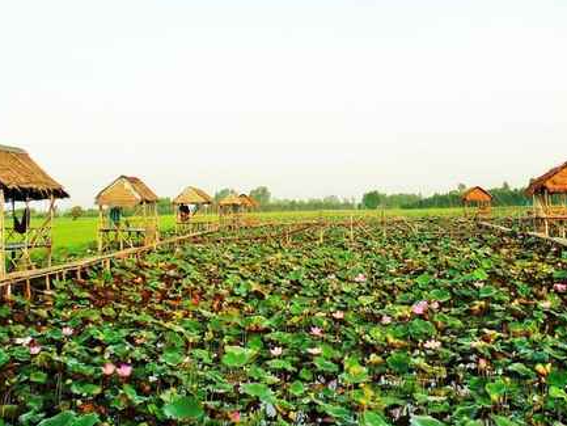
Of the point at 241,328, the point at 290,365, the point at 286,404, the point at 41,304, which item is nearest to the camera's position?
the point at 286,404

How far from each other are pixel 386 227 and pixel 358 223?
1673 mm

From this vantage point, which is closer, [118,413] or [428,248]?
[118,413]

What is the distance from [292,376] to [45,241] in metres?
9.02

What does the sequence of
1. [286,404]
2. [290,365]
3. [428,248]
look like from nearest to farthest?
[286,404] < [290,365] < [428,248]

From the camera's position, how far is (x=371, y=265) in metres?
11.6

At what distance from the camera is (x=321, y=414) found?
12.9 feet

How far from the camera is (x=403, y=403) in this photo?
12.6 ft

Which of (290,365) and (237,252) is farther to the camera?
(237,252)

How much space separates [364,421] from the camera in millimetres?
3294

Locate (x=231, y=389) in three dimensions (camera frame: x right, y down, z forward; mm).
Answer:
(-401, 1389, 4220)

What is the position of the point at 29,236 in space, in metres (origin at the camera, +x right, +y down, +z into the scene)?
(-5.83, 0.54, 12.93)

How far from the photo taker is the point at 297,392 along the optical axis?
4.03 meters

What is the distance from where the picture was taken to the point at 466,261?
34.9 feet

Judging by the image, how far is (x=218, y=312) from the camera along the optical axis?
7.65 meters

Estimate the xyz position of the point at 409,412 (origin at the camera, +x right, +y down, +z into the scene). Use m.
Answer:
(0.96, 1.52, 3.96)

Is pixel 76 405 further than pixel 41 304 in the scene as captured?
No

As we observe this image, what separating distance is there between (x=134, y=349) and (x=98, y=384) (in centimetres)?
53

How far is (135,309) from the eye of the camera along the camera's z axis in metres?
8.24

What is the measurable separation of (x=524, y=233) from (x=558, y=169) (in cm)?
342

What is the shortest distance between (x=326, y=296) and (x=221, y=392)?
399cm

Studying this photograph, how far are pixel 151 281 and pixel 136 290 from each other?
0.93 metres

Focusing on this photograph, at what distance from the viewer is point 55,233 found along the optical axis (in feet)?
99.7
